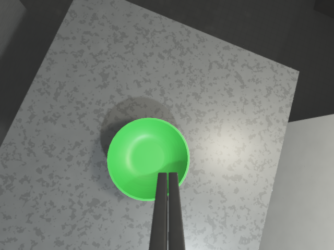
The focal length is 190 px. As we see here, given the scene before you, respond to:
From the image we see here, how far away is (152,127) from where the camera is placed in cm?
34.8

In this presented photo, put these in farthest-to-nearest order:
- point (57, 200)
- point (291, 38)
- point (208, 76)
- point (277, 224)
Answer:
point (291, 38) → point (277, 224) → point (208, 76) → point (57, 200)

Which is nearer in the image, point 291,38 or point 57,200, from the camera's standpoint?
point 57,200

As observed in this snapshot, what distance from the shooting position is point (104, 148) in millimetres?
350

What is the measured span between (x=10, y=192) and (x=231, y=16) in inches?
52.89

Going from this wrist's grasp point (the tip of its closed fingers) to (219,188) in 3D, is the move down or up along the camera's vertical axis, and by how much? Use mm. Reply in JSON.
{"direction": "down", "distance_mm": 86}

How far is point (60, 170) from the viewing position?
33.5 centimetres

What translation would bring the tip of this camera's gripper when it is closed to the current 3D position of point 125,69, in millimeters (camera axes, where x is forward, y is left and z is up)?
(251, 86, 153)

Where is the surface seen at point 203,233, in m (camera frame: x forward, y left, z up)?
(0.354, -0.070, -0.207)

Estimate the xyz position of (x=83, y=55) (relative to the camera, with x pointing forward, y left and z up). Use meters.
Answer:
(0.368, 0.166, 0.139)

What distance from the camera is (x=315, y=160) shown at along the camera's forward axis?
0.589 meters

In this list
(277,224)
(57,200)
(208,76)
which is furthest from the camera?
(277,224)

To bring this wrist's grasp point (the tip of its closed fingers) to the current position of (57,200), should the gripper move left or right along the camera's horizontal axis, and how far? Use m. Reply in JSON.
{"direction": "left", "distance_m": 0.195}

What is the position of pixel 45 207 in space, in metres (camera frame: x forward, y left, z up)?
(0.324, 0.213, -0.145)

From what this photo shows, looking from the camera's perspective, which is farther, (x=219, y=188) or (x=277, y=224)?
(x=277, y=224)

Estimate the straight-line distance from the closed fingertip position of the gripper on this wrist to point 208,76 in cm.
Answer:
32.1

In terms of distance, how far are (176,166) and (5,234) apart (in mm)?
310

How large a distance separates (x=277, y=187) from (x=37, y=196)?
2.470ft

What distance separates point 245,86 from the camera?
1.333ft

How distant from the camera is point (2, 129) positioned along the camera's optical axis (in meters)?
0.663

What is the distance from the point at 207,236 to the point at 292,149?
21.02 inches

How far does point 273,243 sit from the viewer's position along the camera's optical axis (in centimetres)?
63.1

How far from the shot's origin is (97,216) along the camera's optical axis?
0.333 m

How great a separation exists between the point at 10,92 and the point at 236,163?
2.478 feet

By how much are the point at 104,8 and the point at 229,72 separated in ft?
0.972

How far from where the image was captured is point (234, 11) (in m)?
1.173
